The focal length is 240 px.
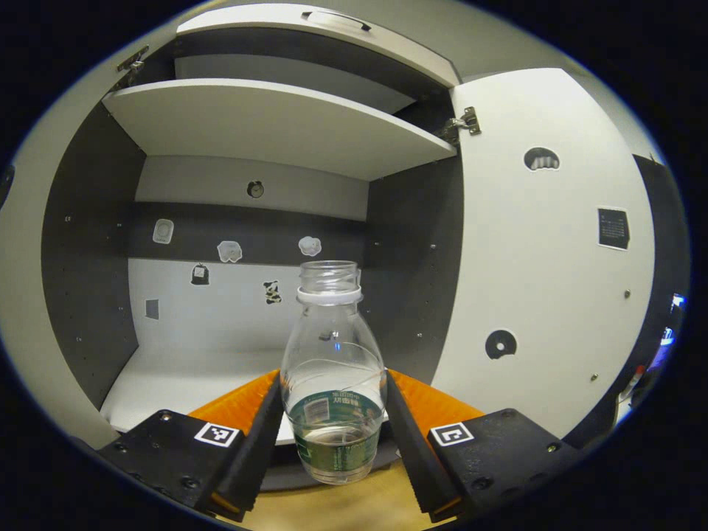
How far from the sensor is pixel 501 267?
234 mm

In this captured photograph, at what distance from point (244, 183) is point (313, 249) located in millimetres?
202

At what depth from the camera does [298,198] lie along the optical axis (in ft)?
1.436

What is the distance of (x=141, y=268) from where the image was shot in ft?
0.978

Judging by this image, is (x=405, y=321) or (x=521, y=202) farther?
(x=405, y=321)

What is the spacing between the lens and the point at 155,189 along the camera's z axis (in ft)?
0.967

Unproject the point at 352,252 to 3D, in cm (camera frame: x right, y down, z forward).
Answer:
(-0.2, -3.2, 50.8)

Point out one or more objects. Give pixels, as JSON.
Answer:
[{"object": "clear plastic bottle", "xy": [332, 369]}]

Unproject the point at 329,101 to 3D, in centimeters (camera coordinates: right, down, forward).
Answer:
(-2.3, -21.4, 20.7)

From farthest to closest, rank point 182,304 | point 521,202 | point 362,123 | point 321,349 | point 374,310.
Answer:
point 374,310 → point 182,304 → point 362,123 → point 521,202 → point 321,349

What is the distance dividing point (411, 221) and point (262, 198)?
0.275m

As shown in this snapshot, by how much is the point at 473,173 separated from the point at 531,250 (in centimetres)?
14.2

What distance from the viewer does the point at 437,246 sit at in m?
0.336

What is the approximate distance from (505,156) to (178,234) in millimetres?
525

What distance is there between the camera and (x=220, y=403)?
0.275 feet

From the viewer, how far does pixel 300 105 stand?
214 mm

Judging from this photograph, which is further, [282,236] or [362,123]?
[282,236]

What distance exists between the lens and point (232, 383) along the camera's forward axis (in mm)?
292
